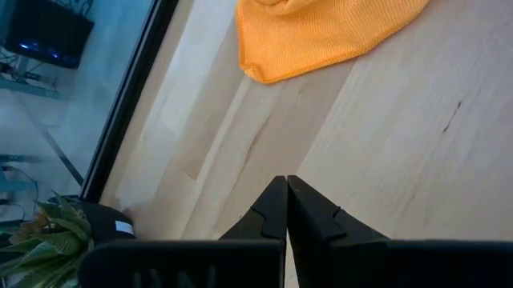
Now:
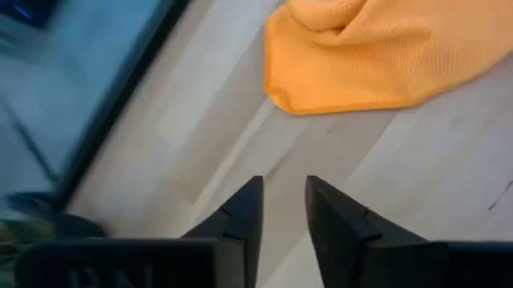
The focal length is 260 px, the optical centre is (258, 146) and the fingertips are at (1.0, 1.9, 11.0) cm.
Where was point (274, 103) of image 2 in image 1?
[250, 77]
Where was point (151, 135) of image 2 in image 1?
[156, 125]
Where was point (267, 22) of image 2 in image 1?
[237, 6]
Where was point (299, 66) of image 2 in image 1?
[266, 39]
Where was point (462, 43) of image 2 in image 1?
out of view
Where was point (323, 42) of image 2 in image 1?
[279, 13]
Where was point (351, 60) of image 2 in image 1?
[304, 23]
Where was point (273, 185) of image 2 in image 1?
[256, 153]
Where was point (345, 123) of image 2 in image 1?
[312, 82]
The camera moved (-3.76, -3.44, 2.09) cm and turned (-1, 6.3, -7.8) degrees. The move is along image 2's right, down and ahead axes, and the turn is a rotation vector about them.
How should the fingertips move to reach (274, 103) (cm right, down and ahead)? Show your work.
Same point in image 1: (250, 77)
Lens distortion: small
With the camera's turn undone = (250, 77) rotated by (1, -6.3, 7.8) degrees = (231, 69)
Disparity in x = 231 − 274 = -43 px
Pixels from centre = 231 − 258 = -27 px
Depth = (focal length × move right − pixels from centre × move ahead) ÷ disparity = (260 × (-3.76) − (-27) × 2.09) ÷ (-43) = (-977.6 − (-56.43)) ÷ (-43) = -921.17 ÷ (-43) = 21.4 cm
Right of the camera = (x − centre x) × depth ÷ focal length = (274 − 258) × 21.4 ÷ 260 = 1.3 cm
Down from the camera = (y − centre y) × depth ÷ focal length = (103 − 146) × 21.4 ÷ 260 = -3.5 cm
From the fingertips = (right, down, depth) − fingertips = (1.3, -3.5, 21.4) − (1.0, 1.9, 11.0) = (0.3, -5.4, 10.4) cm
Is that point where the fingertips would close? no
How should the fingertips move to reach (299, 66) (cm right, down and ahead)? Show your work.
Same point in image 1: (266, 39)
Lens distortion: small
With the camera's turn undone = (266, 39) rotated by (1, -6.3, 7.8) degrees = (252, 34)
Disparity in x = 252 − 299 = -47 px
Pixels from centre = 252 − 258 = -6 px
Depth = (focal length × move right − pixels from centre × move ahead) ÷ disparity = (260 × (-3.76) − (-6) × 2.09) ÷ (-47) = (-977.6 − (-12.54)) ÷ (-47) = -965.06 ÷ (-47) = 20.5 cm
Right of the camera = (x − centre x) × depth ÷ focal length = (299 − 258) × 20.5 ÷ 260 = 3.2 cm
Down from the camera = (y − centre y) × depth ÷ focal length = (66 − 146) × 20.5 ÷ 260 = -6.3 cm
From the fingertips = (right, down, depth) − fingertips = (3.2, -6.3, 20.5) − (1.0, 1.9, 11.0) = (2.2, -8.2, 9.5) cm
Is that point where the fingertips would close? no
